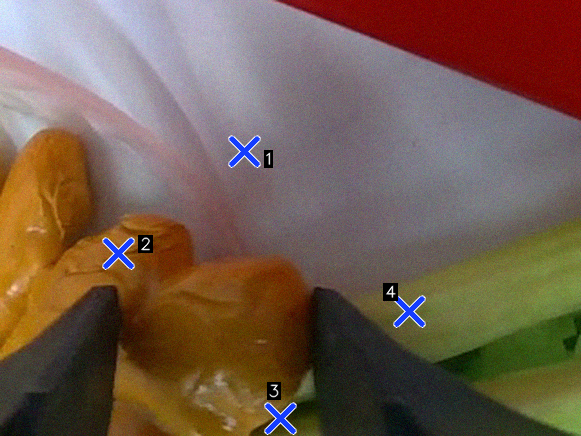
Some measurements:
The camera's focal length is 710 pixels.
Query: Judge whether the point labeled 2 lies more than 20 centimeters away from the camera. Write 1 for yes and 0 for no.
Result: 0
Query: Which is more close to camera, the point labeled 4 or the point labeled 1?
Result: The point labeled 4.
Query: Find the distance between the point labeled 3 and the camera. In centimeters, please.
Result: 16.2 centimeters.
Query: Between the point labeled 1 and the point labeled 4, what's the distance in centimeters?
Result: 5.6 centimeters.
